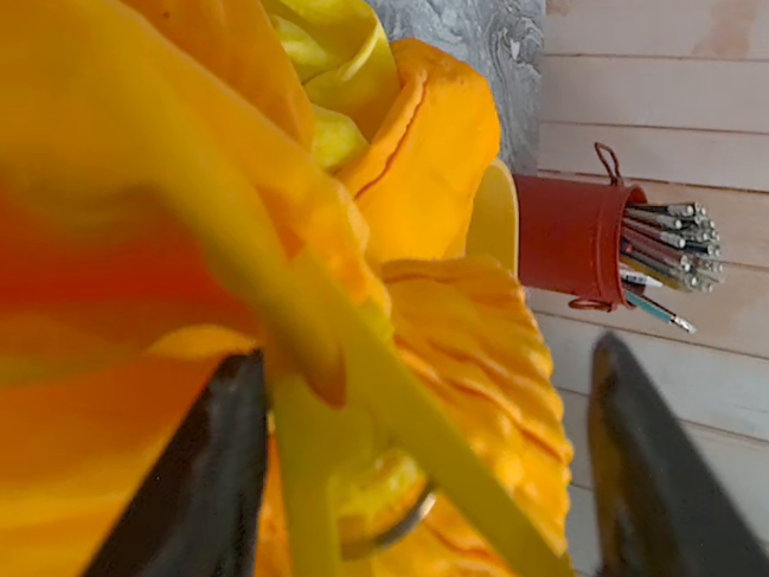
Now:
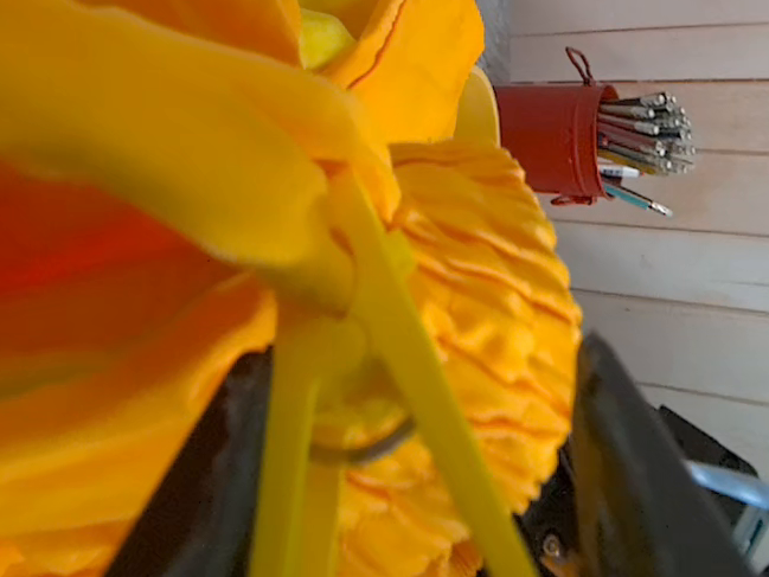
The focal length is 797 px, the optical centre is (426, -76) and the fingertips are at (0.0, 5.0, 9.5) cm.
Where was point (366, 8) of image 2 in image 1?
[381, 109]
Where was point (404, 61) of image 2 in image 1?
[416, 164]
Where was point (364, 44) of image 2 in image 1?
[376, 148]
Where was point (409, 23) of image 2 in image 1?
[424, 126]
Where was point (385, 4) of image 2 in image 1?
[401, 105]
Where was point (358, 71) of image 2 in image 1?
[368, 177]
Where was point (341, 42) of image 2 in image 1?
[353, 144]
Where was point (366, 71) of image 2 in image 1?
[376, 177]
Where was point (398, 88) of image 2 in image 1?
[409, 192]
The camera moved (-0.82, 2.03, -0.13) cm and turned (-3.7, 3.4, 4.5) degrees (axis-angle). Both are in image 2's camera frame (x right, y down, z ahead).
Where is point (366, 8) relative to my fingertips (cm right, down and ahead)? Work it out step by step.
Match in image 1: (381, 109)
Lens distortion: small, but non-square pixels can throw off triangulation
Estimated depth ~ 33.9 cm
Right of the camera ~ -2.5 cm
Down from the camera ~ 3.4 cm
Offset = (right, down, depth) - fingertips = (-2.5, 3.4, 33.9) - (0.0, 5.0, 9.5) = (-2.5, -1.6, 24.4) cm
Between the fingers? no
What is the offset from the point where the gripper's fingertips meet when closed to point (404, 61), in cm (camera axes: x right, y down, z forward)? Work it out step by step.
Match in image 1: (416, 164)
Lens distortion: small, but non-square pixels can throw off triangulation
Estimated depth ~ 34.2 cm
Right of the camera ~ -0.9 cm
Down from the camera ~ 5.5 cm
Offset = (right, down, depth) - fingertips = (-0.9, 5.5, 34.2) - (0.0, 5.0, 9.5) = (-0.9, 0.5, 24.7) cm
Between the fingers? no
